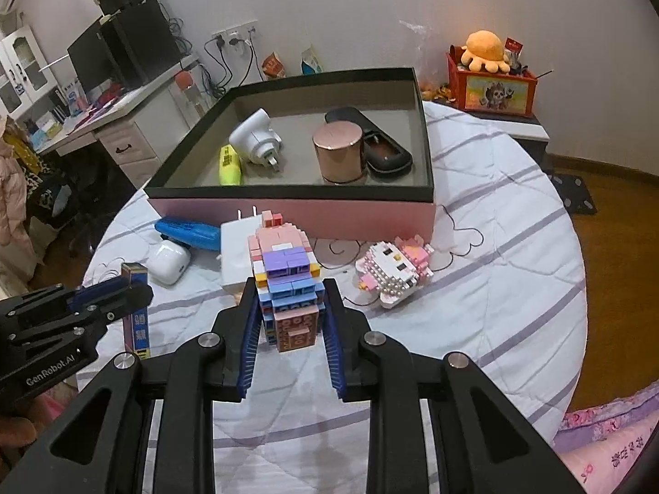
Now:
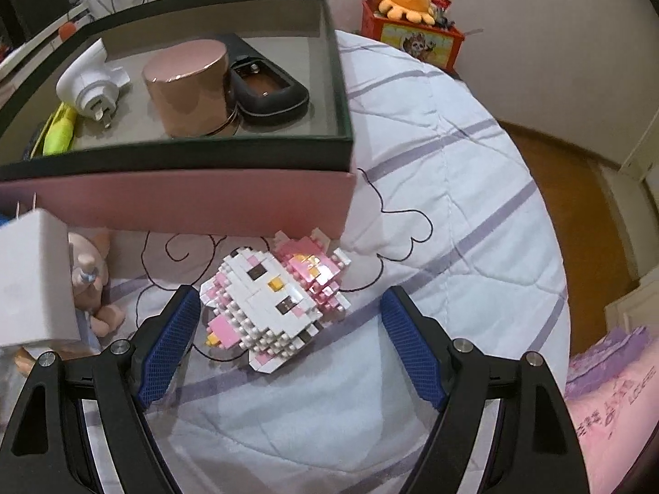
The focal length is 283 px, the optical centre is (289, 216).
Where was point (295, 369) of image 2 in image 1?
[402, 310]
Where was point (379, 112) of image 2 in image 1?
[455, 168]
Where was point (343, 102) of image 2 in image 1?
[429, 164]
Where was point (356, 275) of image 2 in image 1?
[438, 262]
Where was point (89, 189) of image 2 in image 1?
[289, 207]
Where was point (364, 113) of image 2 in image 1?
[445, 170]
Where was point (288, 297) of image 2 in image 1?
[403, 263]
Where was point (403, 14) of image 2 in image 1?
[482, 65]
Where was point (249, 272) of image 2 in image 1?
[384, 252]
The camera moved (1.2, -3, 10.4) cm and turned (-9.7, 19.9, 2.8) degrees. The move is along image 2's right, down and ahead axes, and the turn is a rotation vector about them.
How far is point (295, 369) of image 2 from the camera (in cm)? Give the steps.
Match in image 1: (402, 310)
Lens distortion: too large to triangulate
Depth ≈ 9.9 cm
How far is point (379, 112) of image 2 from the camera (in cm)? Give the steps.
Match in image 1: (455, 168)
Lens distortion: too large to triangulate
Depth ≈ 17.2 cm
